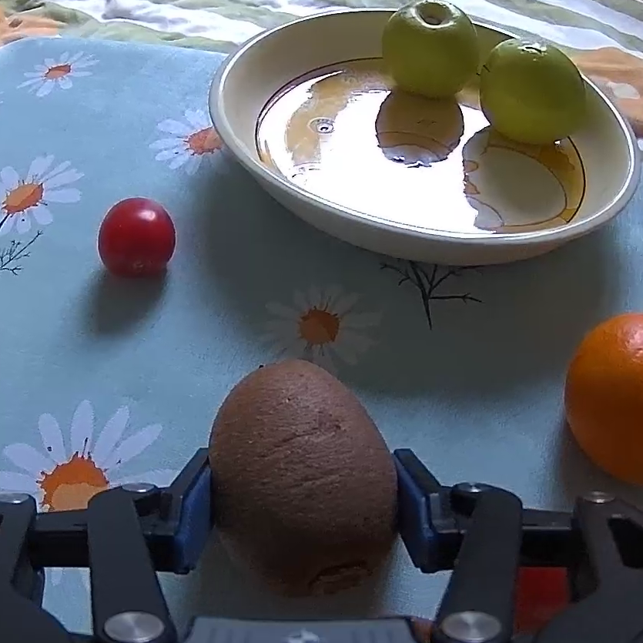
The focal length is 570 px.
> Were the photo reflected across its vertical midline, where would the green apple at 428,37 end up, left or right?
left
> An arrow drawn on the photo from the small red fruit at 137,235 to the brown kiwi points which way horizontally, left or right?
right
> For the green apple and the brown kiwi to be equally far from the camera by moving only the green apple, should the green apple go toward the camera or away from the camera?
toward the camera
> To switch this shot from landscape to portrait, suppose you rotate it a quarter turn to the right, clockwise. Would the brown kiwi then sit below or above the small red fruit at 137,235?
below
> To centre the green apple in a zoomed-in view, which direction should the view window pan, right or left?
right
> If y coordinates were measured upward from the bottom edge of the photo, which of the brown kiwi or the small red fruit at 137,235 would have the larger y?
the small red fruit
